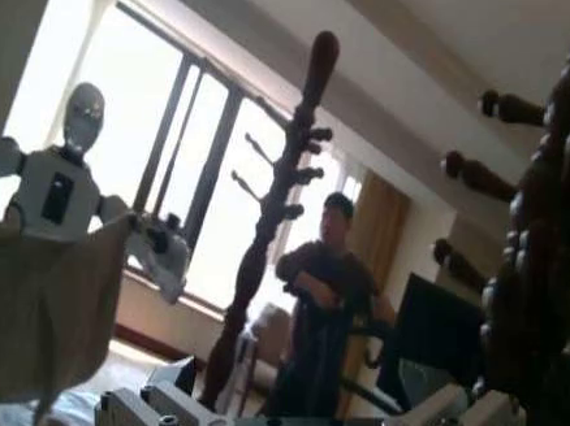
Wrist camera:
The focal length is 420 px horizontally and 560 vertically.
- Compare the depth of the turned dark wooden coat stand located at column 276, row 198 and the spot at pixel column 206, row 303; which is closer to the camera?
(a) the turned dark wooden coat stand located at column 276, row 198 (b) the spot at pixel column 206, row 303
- (a) the turned dark wooden coat stand located at column 276, row 198
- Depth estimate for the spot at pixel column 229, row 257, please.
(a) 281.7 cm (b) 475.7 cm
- (b) 475.7 cm
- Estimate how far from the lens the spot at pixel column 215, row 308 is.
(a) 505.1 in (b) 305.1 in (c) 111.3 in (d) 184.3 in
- (d) 184.3 in
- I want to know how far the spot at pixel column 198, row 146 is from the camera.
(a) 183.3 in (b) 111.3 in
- (a) 183.3 in
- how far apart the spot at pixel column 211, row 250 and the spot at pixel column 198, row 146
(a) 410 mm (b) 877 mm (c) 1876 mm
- (b) 877 mm
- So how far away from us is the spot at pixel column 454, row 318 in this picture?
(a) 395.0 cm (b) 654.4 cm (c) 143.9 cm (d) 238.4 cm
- (a) 395.0 cm
